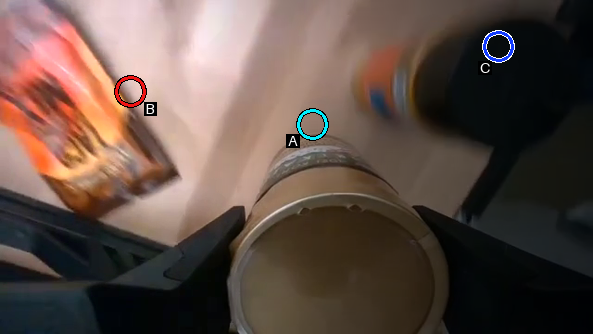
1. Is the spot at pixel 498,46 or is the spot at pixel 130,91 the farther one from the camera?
the spot at pixel 130,91
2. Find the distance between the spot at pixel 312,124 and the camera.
200 millimetres
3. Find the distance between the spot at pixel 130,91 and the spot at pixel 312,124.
117 millimetres
